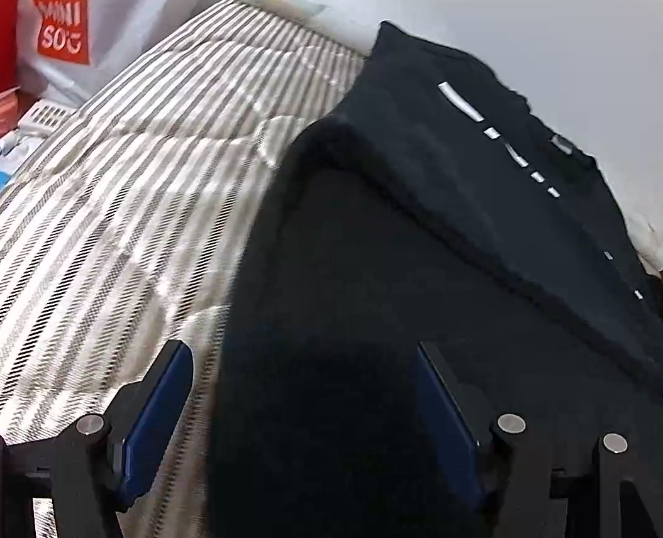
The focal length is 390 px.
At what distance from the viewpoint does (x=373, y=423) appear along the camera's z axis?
14.5cm

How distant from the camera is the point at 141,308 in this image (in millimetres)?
134

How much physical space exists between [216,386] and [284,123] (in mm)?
177

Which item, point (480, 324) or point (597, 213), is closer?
point (480, 324)

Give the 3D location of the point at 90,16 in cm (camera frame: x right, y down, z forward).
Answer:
(-23.0, -24.2, 25.9)

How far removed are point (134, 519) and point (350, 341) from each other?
0.109 m

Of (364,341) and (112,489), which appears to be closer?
(112,489)

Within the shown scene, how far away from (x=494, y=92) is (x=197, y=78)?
0.328 metres

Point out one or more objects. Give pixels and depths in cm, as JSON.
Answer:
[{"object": "black sweatshirt", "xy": [464, 251], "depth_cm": 23.4}, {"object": "striped bed", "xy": [87, 219], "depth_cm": 14.1}]

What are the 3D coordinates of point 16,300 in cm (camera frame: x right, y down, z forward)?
(-11.6, 1.4, 10.8)

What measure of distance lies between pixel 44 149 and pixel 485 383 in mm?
255

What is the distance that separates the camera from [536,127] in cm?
41.5

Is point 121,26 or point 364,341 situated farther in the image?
point 121,26

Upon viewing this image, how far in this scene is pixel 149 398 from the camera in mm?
81

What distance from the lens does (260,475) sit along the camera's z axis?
0.117m

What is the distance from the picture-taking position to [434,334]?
0.614 ft

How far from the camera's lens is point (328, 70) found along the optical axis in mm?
317

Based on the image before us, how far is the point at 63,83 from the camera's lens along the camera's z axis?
31.8cm
